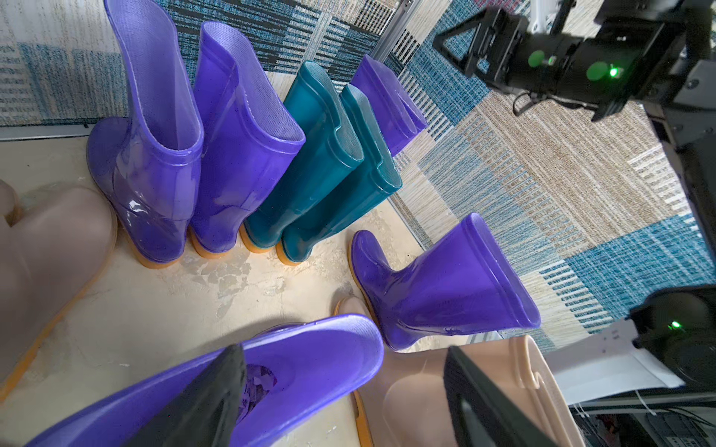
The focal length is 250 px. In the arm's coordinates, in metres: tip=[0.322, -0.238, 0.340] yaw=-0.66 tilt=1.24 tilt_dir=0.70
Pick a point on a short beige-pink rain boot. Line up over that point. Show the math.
Short beige-pink rain boot: at (56, 249)
Spot straight below the gripper: (210, 420)
Error right in the image ≈ -0.208 m
Error up in the image ≈ 0.130 m
Image right, in the arm's axes = (cos(yaw), sin(yaw)) = (cos(-0.66), sin(-0.66)) = (0.790, -0.613)
Image up, in the arm's axes = (-sin(yaw), cos(yaw)) = (0.613, 0.790)
Move = error right × image right + error up × image up = -0.208 × (0.790, -0.613) + 0.130 × (0.613, 0.790) = (-0.085, 0.230) m
Goal = tip + move = (0.322, -0.238) + (-0.085, 0.230) = (0.237, -0.008) m
Distance to move = √((-0.085)² + 0.230²) = 0.245 m
Lined up to begin with (within 0.02 m)? 0.245 ≥ 0.02, so no
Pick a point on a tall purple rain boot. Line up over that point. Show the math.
Tall purple rain boot: at (458, 292)
Spot straight below the gripper: (210, 420)
Error right in the image ≈ 0.264 m
Error up in the image ≈ 0.136 m
Image right, in the arm's axes = (cos(yaw), sin(yaw)) = (cos(-0.66), sin(-0.66)) = (0.790, -0.613)
Image up, in the arm's axes = (-sin(yaw), cos(yaw)) = (0.613, 0.790)
Move = error right × image right + error up × image up = 0.264 × (0.790, -0.613) + 0.136 × (0.613, 0.790) = (0.292, -0.054) m
Goal = tip + move = (0.322, -0.238) + (0.292, -0.054) = (0.614, -0.292) m
Distance to move = √(0.292² + (-0.054)²) = 0.297 m
Lined up to begin with (within 0.02 m)? 0.297 ≥ 0.02, so no
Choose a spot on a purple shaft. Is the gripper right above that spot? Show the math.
Purple shaft: at (254, 140)
Spot straight below the gripper: (210, 420)
Error right in the image ≈ -0.058 m, after correcting for the viewing angle (in raw pixels, the point is right of the landing spot)
Error up in the image ≈ 0.166 m
Image right, in the arm's axes = (cos(yaw), sin(yaw)) = (cos(-0.66), sin(-0.66)) = (0.790, -0.613)
Image up, in the arm's axes = (-sin(yaw), cos(yaw)) = (0.613, 0.790)
Move = error right × image right + error up × image up = -0.058 × (0.790, -0.613) + 0.166 × (0.613, 0.790) = (0.056, 0.167) m
Goal = tip + move = (0.322, -0.238) + (0.056, 0.167) = (0.378, -0.071) m
Distance to move = √(0.056² + 0.167²) = 0.176 m
Lined up (within 0.02 m)? 0.176 ≥ 0.02, so no
